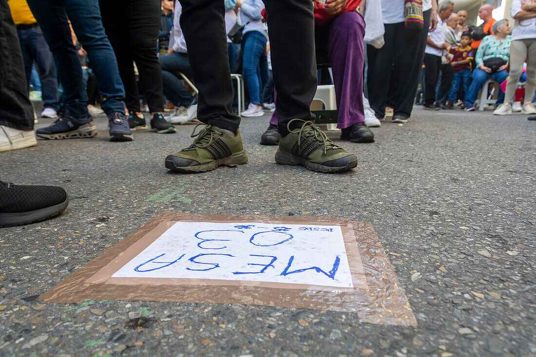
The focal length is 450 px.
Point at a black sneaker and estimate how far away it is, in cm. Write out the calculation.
Pixel: (68, 128)
Edges: (35, 131), (95, 126)
Size in the image = √((95 − 35)² + (131 − 126)²) = 60 px
Actual size ≈ 28.4 cm
Distance from the camera = focal length × actual size ÷ size in the image = 450 × 28.4 ÷ 60 = 213.0 cm
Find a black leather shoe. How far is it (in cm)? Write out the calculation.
Pixel: (357, 133)
Edges: (341, 132), (373, 134)
Size in the image = √((373 − 341)² + (134 − 132)²) = 32 px
Actual size ≈ 13.9 cm
Distance from the camera = focal length × actual size ÷ size in the image = 450 × 13.9 ÷ 32 = 195.5 cm
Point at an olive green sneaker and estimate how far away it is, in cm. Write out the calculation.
Pixel: (208, 152)
Edges: (165, 162), (241, 143)
Size in the image = √((241 − 165)² + (162 − 143)²) = 78 px
Actual size ≈ 25.0 cm
Distance from the camera = focal length × actual size ÷ size in the image = 450 × 25.0 ÷ 78 = 144.2 cm
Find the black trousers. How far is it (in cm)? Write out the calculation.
Pixel: (404, 68)
Edges: (381, 117), (424, 11)
Size in the image = √((424 − 381)² + (117 − 11)²) = 114 px
Actual size ≈ 68.6 cm
Distance from the camera = focal length × actual size ÷ size in the image = 450 × 68.6 ÷ 114 = 270.8 cm
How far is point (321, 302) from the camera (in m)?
0.762
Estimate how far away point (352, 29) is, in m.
1.892
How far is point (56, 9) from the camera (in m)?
1.944
